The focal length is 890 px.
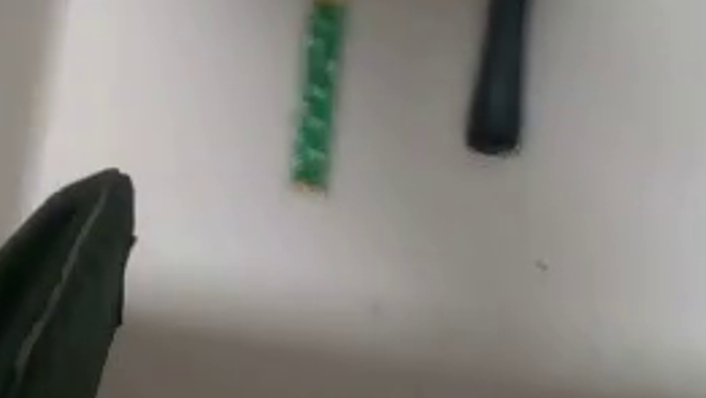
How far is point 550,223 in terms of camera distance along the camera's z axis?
12.96 inches

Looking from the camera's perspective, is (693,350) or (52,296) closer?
(52,296)

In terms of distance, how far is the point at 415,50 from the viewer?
336 millimetres

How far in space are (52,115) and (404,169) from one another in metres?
0.137

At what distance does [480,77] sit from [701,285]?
0.374ft

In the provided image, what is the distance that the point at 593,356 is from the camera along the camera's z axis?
32.9 cm

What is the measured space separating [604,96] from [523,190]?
0.047 metres

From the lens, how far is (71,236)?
0.105 metres

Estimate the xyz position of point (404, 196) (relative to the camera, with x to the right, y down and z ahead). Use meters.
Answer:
(0.020, -0.001, 0.336)

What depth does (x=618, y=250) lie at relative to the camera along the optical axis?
0.327 metres

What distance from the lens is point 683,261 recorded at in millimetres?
323

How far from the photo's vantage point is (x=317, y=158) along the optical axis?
0.337 meters

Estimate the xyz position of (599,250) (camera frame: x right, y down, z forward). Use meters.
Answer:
(0.093, 0.019, 0.327)

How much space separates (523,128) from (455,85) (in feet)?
0.099

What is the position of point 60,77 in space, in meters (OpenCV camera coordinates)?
(-0.111, -0.047, 0.348)

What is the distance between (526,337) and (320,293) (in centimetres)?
8.0

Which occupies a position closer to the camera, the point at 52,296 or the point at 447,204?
the point at 52,296

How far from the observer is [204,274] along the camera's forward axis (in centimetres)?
34.5

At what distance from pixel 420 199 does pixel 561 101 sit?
6.4cm

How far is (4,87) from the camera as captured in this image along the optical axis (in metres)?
0.317
